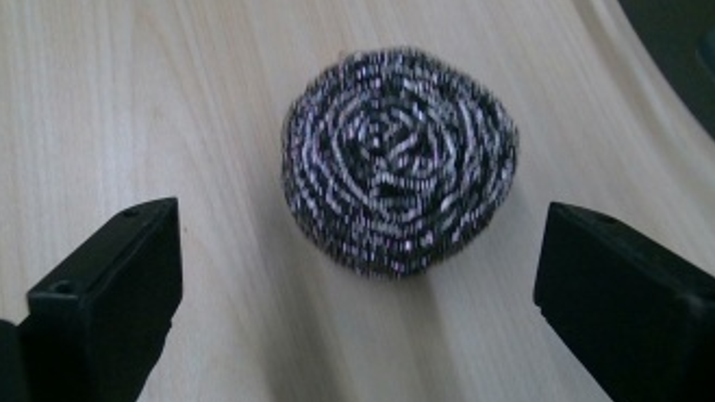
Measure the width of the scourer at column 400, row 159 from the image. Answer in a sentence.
I'd say 5.5 cm.

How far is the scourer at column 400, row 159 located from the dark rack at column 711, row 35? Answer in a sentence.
I'd say 10.9 cm.

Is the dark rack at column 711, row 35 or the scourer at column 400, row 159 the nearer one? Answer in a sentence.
It's the scourer.

